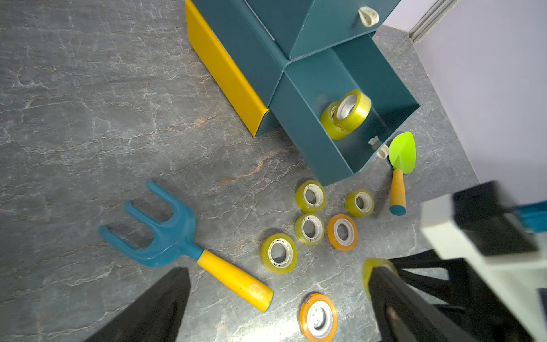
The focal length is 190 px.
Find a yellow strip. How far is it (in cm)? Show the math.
Position in the image: (240, 93)
Endpoints: (186, 15), (260, 122)
Size in pixels = √((260 − 186)² + (122 − 15)²) = 130 px
True size ≈ 20.1 cm
Depth = focal length × true size / size in pixels = 190 × 20.1 / 130 = 29.4 cm
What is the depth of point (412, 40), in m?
0.715
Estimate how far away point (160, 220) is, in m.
0.243
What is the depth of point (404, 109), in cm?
29.9
